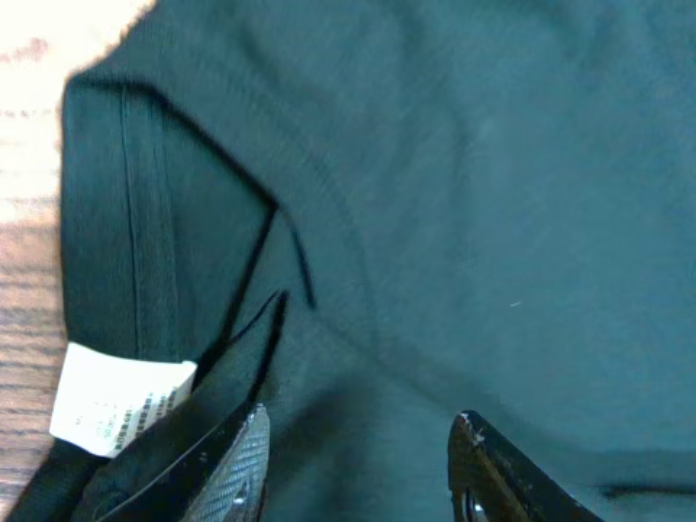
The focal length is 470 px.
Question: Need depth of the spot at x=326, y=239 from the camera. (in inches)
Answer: It's roughly 6.4 in from the lens.

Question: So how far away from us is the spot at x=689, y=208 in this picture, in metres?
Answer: It's roughly 0.229 m from the lens.

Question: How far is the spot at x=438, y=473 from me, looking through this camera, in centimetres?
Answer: Roughly 16.2 cm from the viewpoint.

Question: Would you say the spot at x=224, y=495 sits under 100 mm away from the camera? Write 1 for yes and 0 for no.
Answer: 1

